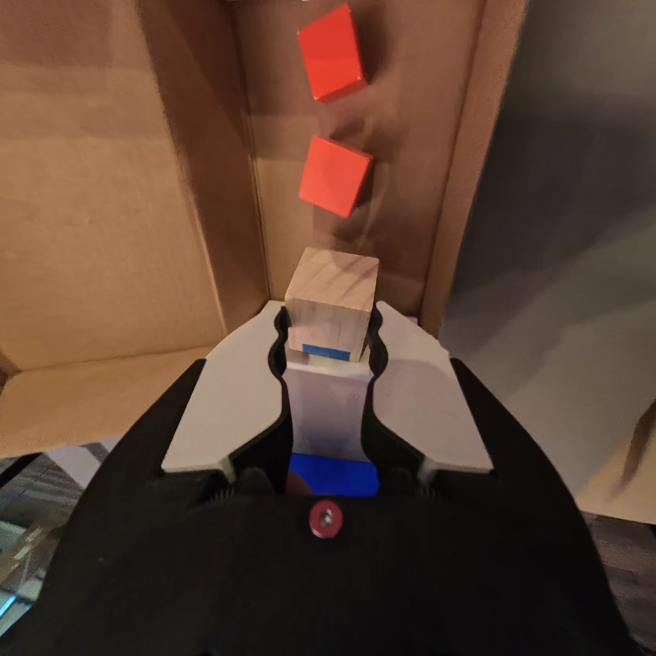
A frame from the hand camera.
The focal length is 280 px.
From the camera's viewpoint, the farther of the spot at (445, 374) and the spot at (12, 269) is the spot at (12, 269).
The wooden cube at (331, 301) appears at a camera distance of 0.117 m.
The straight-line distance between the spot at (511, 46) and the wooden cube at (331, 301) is 0.088 m.
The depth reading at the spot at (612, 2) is 0.095 m.
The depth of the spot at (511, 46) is 0.069 m.
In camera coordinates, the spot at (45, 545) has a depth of 3.449 m.
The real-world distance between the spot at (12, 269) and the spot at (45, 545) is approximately 5.507 m.
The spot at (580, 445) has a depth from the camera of 0.203 m.
